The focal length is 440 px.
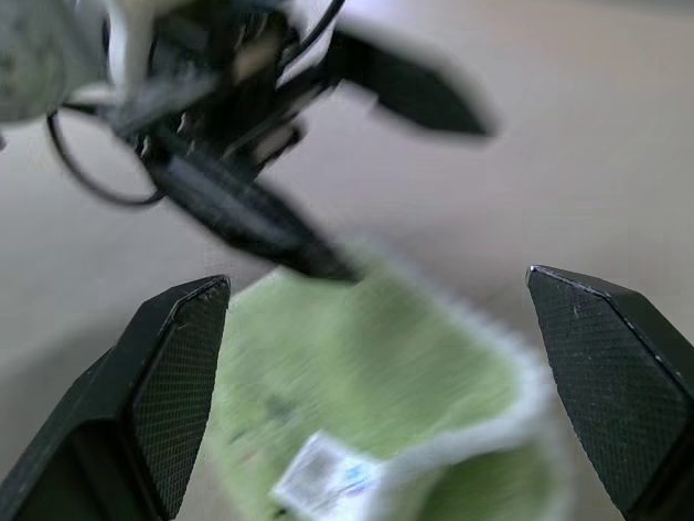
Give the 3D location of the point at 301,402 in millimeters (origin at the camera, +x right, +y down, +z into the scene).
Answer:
(-21, 65, 199)

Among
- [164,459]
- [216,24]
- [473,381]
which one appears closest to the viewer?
[164,459]

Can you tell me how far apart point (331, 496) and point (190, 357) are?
119 millimetres

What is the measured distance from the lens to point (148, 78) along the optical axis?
13.9cm

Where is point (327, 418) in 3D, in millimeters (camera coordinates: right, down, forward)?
(-9, 70, 192)

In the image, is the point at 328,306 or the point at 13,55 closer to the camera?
the point at 13,55

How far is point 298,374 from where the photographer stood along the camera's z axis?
0.210 metres

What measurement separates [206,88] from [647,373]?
5.16 inches

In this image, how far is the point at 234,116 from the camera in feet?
0.498

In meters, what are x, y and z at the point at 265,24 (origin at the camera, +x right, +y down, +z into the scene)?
(-0.027, -0.078, 0.142)

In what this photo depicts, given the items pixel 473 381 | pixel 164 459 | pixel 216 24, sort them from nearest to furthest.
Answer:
pixel 164 459 < pixel 216 24 < pixel 473 381

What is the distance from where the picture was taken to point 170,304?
7.6 cm

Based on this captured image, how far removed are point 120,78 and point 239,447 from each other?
154mm

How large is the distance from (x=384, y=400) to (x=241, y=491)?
72 mm

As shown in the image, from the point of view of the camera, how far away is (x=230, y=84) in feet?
0.453

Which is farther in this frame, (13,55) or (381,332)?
(381,332)

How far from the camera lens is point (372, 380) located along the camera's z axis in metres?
0.204

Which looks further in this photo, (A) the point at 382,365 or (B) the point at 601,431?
(A) the point at 382,365

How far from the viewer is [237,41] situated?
0.444 feet

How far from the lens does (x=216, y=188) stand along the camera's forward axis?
122mm

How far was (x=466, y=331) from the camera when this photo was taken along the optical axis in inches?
8.56

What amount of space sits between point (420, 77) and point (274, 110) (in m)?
0.055

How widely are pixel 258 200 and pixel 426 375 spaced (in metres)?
0.125
